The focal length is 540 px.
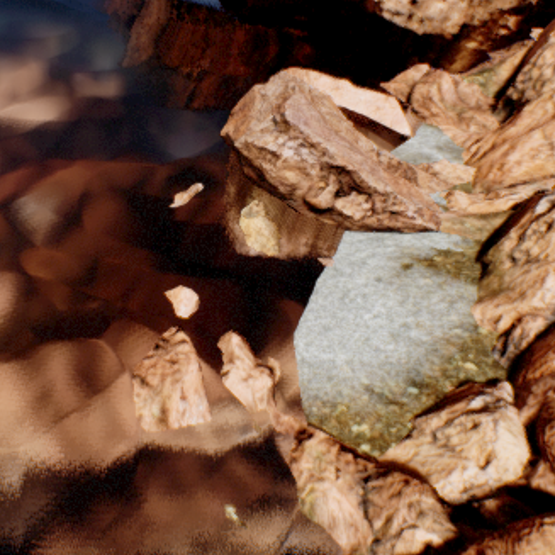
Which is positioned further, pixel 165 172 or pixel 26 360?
pixel 165 172

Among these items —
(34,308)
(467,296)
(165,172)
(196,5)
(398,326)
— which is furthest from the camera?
(196,5)

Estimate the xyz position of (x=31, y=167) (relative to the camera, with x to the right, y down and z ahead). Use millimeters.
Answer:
(-5350, -2392, 11077)

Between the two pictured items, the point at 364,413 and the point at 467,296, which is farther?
the point at 467,296

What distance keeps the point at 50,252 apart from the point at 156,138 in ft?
15.8

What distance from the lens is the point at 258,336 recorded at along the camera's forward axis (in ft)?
32.8

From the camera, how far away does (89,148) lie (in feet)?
39.8

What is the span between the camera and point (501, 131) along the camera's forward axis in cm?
1639

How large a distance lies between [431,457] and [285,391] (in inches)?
92.1

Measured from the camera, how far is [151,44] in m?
17.0

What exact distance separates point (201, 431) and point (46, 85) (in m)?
10.2

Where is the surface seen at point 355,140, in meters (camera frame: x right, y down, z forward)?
(1.92, -3.51, 13.54)

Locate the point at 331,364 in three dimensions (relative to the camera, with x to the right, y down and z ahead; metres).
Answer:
(0.89, 1.43, 9.95)

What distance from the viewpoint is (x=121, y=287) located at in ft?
31.8

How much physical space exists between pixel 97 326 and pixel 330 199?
5759 millimetres

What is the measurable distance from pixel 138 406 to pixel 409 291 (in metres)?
5.91

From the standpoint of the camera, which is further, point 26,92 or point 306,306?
point 26,92

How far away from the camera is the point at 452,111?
18.3 m

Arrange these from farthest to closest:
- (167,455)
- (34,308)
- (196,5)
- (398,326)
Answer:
(196,5)
(398,326)
(34,308)
(167,455)

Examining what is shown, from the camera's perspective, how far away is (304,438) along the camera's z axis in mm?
8846

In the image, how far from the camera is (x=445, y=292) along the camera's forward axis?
451 inches

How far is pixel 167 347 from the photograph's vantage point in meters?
8.92

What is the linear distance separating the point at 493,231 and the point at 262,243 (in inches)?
209
